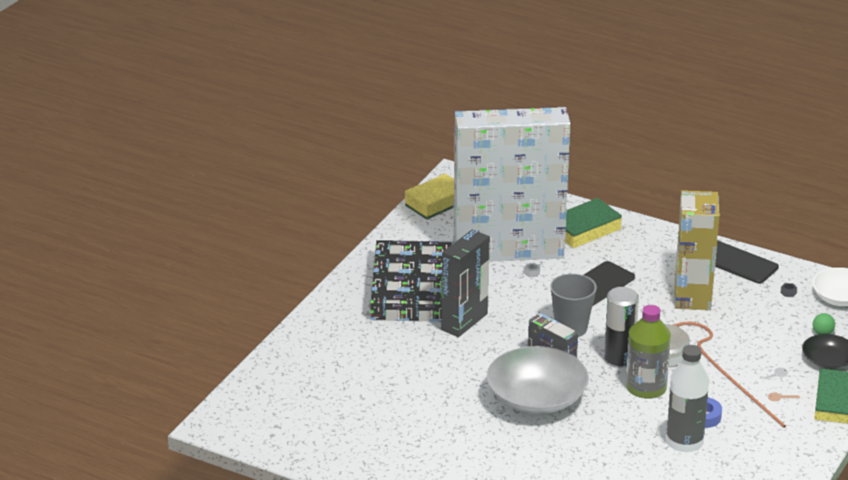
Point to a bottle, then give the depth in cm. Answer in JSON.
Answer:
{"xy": [648, 355], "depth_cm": 406.0}

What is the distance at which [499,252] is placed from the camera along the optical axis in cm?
443.4

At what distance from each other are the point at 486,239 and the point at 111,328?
1378 mm

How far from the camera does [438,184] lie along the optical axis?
15.082 feet

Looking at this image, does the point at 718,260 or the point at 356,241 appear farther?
the point at 356,241

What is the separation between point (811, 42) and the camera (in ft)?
21.007

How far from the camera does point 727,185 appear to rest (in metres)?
5.826

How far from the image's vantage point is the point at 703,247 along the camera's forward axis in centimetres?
424.9

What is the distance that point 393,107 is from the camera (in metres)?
6.118

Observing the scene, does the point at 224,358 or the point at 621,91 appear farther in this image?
the point at 621,91

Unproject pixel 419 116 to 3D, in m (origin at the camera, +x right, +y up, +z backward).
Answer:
(-0.011, 0.303, -6.083)

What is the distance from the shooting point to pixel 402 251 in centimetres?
440.2

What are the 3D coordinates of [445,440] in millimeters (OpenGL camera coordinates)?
(35, -324, -4014)

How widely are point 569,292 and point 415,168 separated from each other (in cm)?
165.3

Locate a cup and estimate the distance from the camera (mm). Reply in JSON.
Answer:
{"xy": [573, 301], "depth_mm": 4196}

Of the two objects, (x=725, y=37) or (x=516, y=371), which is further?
(x=725, y=37)

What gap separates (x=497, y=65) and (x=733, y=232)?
3.036 ft

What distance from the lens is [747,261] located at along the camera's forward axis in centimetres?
443.5

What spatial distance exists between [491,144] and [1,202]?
1813 mm
